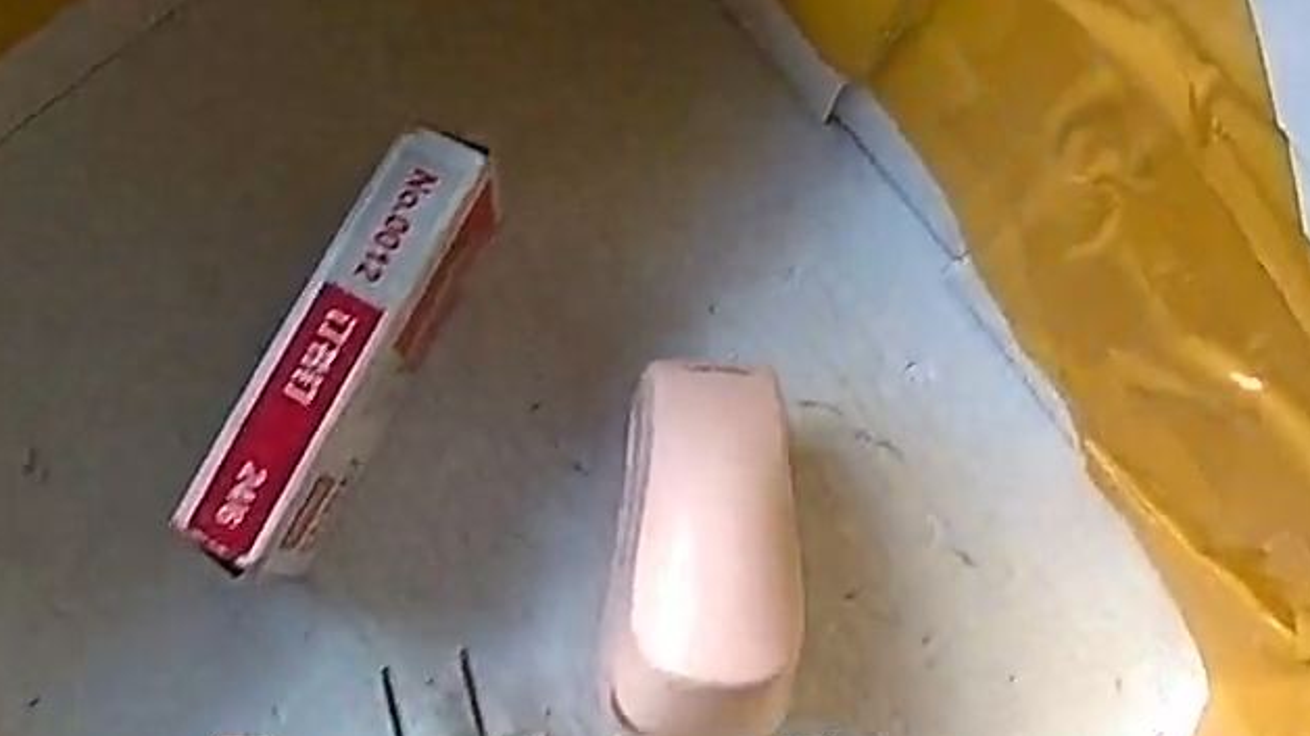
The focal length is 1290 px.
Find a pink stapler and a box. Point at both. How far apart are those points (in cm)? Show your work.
Pink stapler: pixel (701, 616), depth ≈ 17.4 cm
Box: pixel (318, 399), depth ≈ 18.3 cm
Offset in the image plane ≈ 6.2 cm
Depth offset = 18.3 - 17.4 = 0.9 cm
Distance = √(offset in the image plane² + depth offset²) = √(6.2² + 0.9²) = 6.3 cm
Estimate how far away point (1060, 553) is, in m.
0.213
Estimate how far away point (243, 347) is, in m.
0.221
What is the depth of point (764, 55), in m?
0.225
